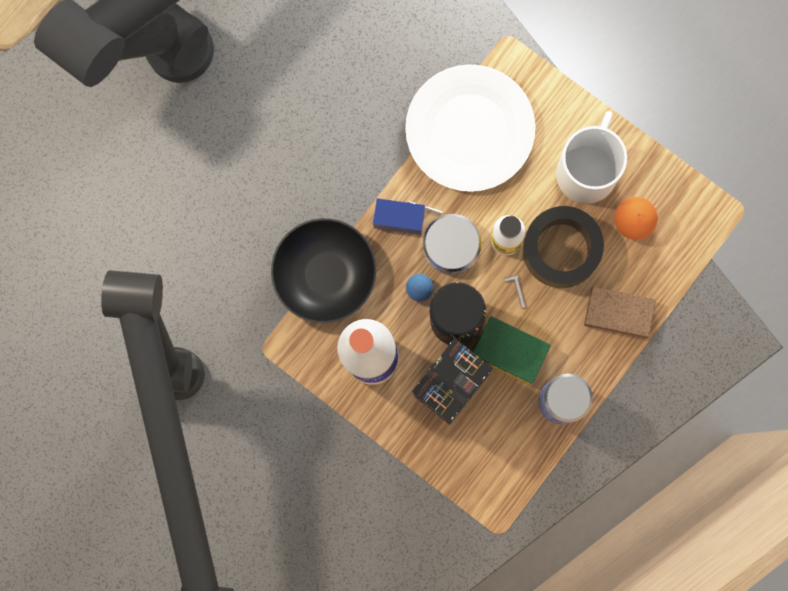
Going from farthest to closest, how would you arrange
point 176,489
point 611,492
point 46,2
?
point 611,492 > point 46,2 > point 176,489

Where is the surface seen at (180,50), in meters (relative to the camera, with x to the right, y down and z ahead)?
(-0.301, -0.345, 1.958)

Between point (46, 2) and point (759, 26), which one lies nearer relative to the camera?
point (46, 2)

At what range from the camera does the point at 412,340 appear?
2.023 meters

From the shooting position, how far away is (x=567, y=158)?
2044 mm

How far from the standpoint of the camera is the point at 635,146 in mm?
2047

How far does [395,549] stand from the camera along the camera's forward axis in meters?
1.989

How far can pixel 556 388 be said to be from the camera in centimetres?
188.6

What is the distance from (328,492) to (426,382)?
0.265 meters

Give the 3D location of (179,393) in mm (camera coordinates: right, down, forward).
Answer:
(-307, 141, 1991)

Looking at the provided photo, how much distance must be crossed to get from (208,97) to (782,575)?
5.000 feet

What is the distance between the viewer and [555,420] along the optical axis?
1918mm

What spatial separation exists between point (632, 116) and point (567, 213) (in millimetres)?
973

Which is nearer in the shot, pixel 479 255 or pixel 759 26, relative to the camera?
pixel 479 255

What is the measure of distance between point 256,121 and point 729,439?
124.9 centimetres

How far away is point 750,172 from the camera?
113.09 inches

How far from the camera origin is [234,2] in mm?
2095
